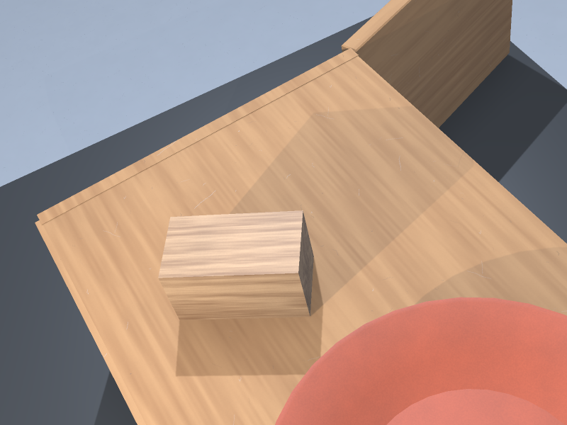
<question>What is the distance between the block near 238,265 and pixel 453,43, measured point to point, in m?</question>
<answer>Straight line: 0.366 metres.</answer>
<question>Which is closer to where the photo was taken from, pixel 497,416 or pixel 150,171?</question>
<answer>It's pixel 497,416.</answer>
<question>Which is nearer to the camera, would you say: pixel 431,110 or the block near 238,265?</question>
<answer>The block near 238,265.</answer>
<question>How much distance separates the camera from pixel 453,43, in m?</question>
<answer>Looks like 0.712 metres.</answer>
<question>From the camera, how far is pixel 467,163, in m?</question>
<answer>Depth: 0.515 metres.</answer>
